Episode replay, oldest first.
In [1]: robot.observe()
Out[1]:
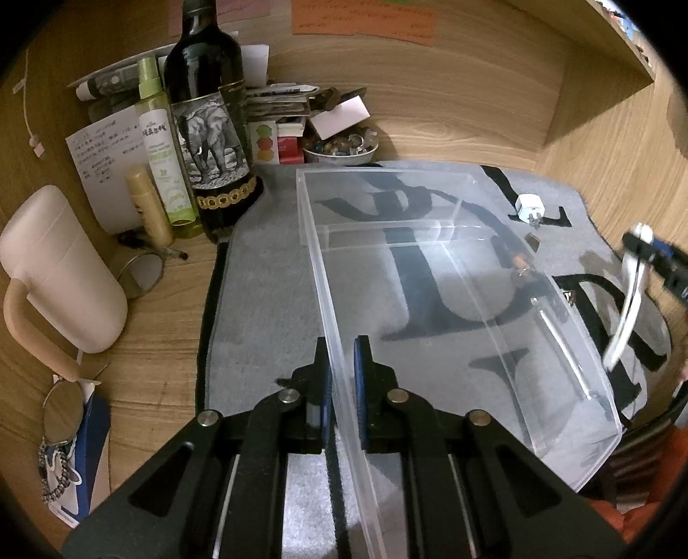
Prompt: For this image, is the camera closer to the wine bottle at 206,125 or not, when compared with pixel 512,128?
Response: yes

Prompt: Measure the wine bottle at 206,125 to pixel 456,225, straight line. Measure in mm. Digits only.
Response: 250

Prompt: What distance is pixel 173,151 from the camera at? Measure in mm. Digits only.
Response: 196

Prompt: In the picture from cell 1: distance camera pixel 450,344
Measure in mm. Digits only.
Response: 193

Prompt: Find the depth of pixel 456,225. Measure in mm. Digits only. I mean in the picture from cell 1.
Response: 250

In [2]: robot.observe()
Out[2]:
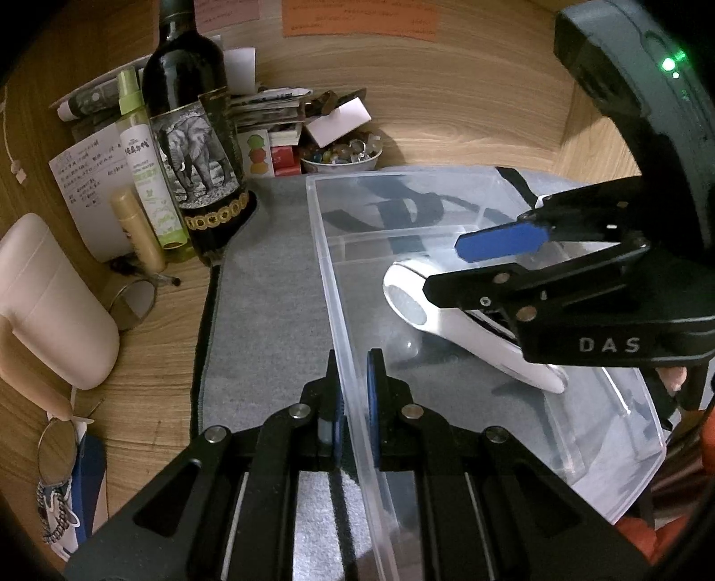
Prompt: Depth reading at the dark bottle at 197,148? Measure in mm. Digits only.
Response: 158

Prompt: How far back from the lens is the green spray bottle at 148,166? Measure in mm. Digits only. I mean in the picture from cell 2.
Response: 174

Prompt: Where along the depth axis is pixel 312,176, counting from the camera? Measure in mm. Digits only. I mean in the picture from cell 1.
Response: 194

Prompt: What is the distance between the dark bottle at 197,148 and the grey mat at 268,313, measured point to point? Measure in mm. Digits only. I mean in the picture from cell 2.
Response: 140

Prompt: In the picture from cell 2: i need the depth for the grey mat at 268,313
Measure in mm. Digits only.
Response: 203

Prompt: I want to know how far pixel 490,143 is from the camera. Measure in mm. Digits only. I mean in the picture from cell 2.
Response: 401

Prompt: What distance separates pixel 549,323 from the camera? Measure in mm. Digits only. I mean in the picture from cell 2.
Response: 66

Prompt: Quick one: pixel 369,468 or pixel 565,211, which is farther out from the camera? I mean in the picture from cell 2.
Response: pixel 565,211

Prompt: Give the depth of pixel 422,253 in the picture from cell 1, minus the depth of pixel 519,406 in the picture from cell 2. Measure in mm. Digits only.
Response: 97

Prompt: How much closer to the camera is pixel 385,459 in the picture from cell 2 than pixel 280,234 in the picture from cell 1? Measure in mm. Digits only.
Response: 192

